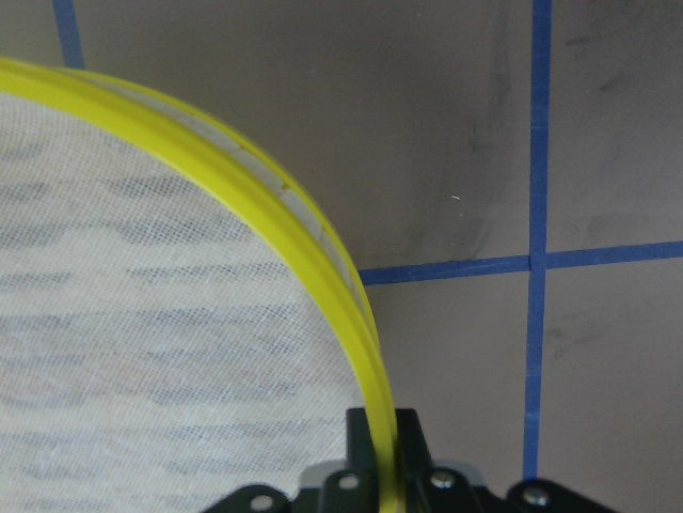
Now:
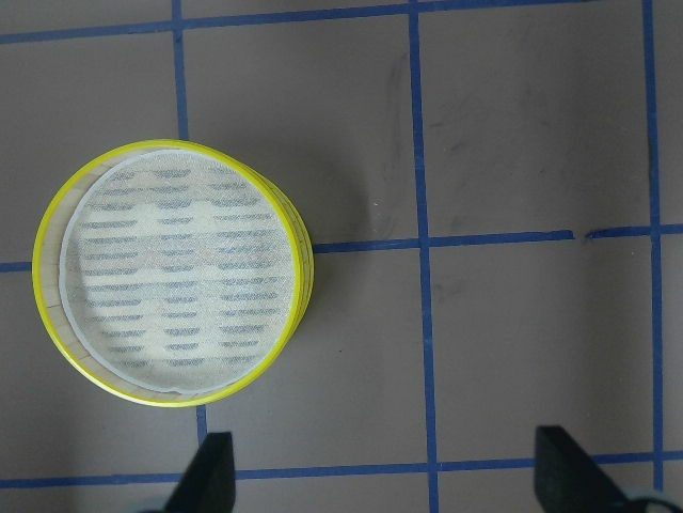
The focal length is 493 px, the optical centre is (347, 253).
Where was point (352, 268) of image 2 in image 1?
[412, 309]
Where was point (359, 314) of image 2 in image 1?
[421, 382]
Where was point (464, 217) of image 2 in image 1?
[611, 216]
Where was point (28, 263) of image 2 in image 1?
out of view
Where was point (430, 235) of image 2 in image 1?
[549, 249]
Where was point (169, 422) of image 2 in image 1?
out of view
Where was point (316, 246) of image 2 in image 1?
hidden
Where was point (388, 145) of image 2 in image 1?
[484, 84]
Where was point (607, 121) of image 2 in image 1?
out of view
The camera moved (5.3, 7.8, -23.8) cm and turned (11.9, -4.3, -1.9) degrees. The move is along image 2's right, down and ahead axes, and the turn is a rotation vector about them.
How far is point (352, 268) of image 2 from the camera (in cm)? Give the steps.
Same point in image 1: (412, 309)
Lens distortion: small
Without the rotation = (412, 309) rotated by (-11.9, 4.3, 1.9) degrees = (450, 421)
Parallax in y = 421 - 268 = 153 px
Pixels from centre = 421 - 253 = 168 px
Depth = (focal length * move down - pixels from centre * move ahead) / parallax = (493 * 7.8 - 168 * (-23.8)) / 153 = (3845.4 - (-3998.4)) / 153 = 7843.8 / 153 = 51.3 cm
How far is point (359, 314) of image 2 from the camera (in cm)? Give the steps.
Same point in image 1: (421, 382)
Lens distortion: small
Without the rotation = (421, 382) rotated by (-11.9, 4.3, 1.9) degrees = (461, 506)
Parallax in y = 506 - 314 = 192 px
Pixels from centre = 506 - 253 = 253 px
Depth = (focal length * move down - pixels from centre * move ahead) / parallax = (493 * 7.8 - 253 * (-23.8)) / 192 = (3845.4 - (-6021.4)) / 192 = 9866.8 / 192 = 51.4 cm
